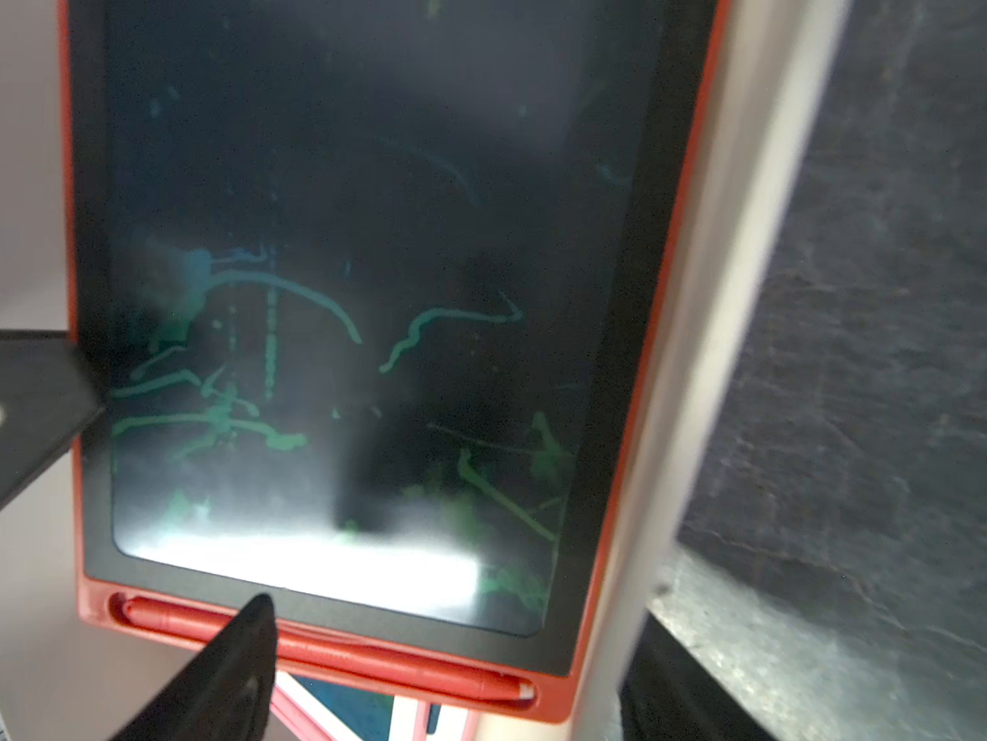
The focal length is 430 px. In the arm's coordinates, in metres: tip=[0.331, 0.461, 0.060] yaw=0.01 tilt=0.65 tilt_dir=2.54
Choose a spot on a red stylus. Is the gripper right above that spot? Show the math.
Red stylus: at (405, 662)
Spot straight below the gripper: (447, 617)
Gap right in the image ~ -0.010 m
Gap up in the image ~ -0.013 m
Image right, in the arm's axes = (cos(yaw), sin(yaw)) = (cos(0.01), sin(0.01)) = (1.000, 0.010)
Image up, in the arm's axes = (-sin(yaw), cos(yaw)) = (-0.010, 1.000)
Move = gap right * image right + gap up * image up = -0.010 * (1.000, 0.010) + (-0.013) * (-0.010, 1.000) = (-0.010, -0.013) m
New position = tip + move = (0.331, 0.461) + (-0.010, -0.013) = (0.321, 0.448) m
Length of the move = sqrt((-0.010)**2 + (-0.013)**2) = 0.016 m
Lined up (within 0.02 m)? 0.016 < 0.02, so yes
